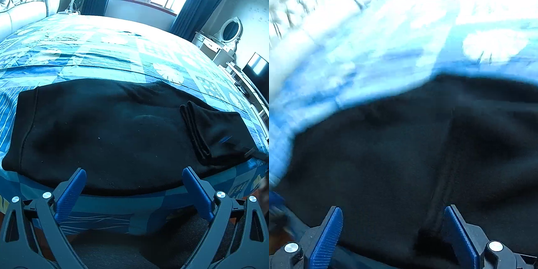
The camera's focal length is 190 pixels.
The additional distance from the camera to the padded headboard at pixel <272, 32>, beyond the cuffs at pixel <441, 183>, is 27.5 in.
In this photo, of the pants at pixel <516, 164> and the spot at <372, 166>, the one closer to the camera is the pants at pixel <516, 164>.
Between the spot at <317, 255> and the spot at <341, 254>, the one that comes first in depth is the spot at <317, 255>.
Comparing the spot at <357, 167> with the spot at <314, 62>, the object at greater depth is the spot at <314, 62>.
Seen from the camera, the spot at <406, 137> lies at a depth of 8.3 in.
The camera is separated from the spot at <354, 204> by 7.3 in.
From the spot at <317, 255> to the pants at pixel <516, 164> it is 6.0 in.
